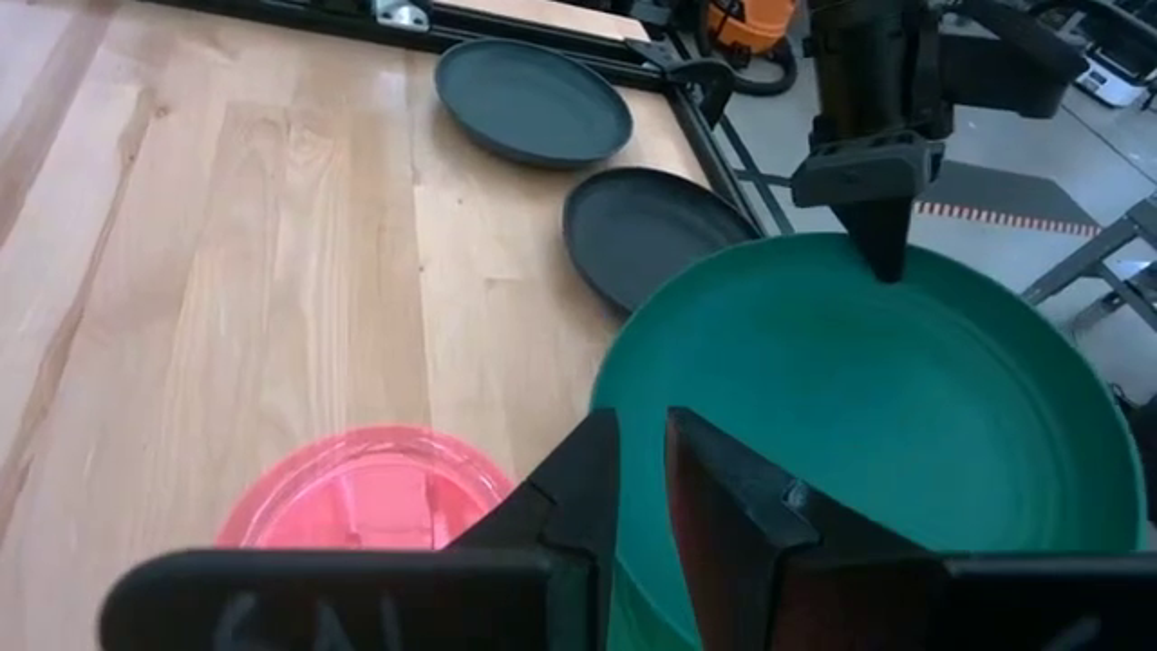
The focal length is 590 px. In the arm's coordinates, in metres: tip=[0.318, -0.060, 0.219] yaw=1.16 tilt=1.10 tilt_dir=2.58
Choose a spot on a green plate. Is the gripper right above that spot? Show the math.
Green plate: pixel (906, 387)
Going straight down, the gripper lands: below the image
Offset right in the image ≈ 0.206 m
Offset up in the image ≈ 0.127 m
Image right, in the arm's axes = (cos(yaw), sin(yaw)) = (cos(1.16), sin(1.16)) = (0.399, 0.917)
Image up, in the arm's axes = (-sin(yaw), cos(yaw)) = (-0.917, 0.399)
Move = offset right × image right + offset up × image up = 0.206 × (0.399, 0.917) + 0.127 × (-0.917, 0.399) = (-0.034, 0.240) m
Goal = tip + move = (0.318, -0.060) + (-0.034, 0.240) = (0.284, 0.180) m
Length of the move = √((-0.034)² + 0.240²) = 0.242 m
Lined up (within 0.02 m)? 0.242 ≥ 0.02, so no
